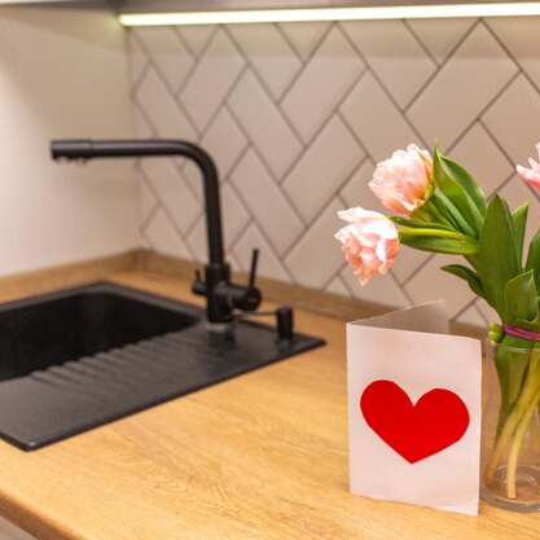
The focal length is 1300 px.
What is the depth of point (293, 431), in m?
1.670
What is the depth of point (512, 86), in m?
1.847
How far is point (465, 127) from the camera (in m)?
1.911
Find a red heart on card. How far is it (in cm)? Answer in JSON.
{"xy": [413, 418], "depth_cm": 145.4}
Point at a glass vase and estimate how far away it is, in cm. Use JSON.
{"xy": [523, 425], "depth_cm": 146.4}
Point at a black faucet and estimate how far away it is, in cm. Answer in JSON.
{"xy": [214, 222], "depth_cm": 207.4}
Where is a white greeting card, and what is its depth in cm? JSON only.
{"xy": [415, 411], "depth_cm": 145.1}
